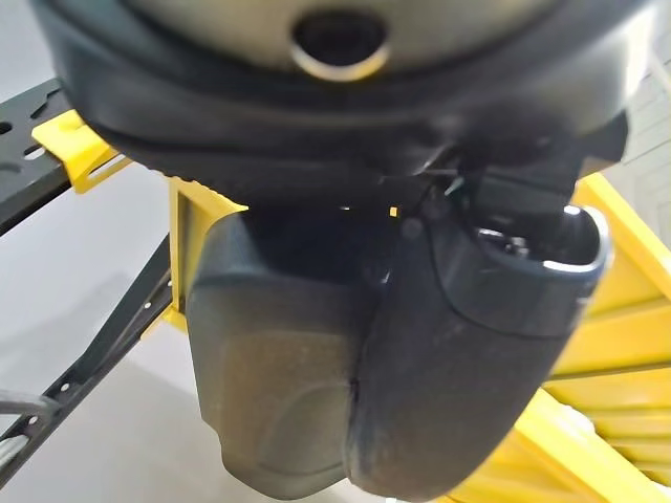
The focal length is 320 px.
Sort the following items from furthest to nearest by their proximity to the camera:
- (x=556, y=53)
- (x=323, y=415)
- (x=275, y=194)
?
(x=323, y=415) > (x=275, y=194) > (x=556, y=53)

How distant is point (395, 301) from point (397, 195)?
1.02 inches

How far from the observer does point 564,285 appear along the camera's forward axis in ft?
0.202

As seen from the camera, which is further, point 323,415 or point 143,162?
point 323,415

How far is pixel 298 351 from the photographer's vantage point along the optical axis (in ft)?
0.288

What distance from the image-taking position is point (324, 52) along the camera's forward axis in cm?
4.8

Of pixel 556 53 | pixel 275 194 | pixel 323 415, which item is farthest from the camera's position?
pixel 323 415

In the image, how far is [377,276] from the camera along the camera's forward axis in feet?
0.265

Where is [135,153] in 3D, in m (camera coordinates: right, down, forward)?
(-0.041, -0.021, 0.061)

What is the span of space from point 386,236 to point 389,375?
0.037 meters

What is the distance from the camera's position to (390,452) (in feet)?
0.290

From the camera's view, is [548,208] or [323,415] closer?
[548,208]

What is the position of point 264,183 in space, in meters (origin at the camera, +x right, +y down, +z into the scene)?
(-0.018, -0.017, 0.068)

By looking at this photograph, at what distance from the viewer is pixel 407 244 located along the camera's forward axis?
0.076 m

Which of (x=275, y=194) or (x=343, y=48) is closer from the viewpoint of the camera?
(x=343, y=48)

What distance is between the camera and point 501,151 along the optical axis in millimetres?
62

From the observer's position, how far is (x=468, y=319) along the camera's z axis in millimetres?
68

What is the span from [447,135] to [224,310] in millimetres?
66

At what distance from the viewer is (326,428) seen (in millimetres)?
108

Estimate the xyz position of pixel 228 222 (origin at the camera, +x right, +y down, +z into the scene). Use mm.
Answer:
(-33, -11, 85)

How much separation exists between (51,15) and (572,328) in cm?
10.5

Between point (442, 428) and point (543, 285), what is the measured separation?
4.6cm

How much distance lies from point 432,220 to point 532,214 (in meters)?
0.020
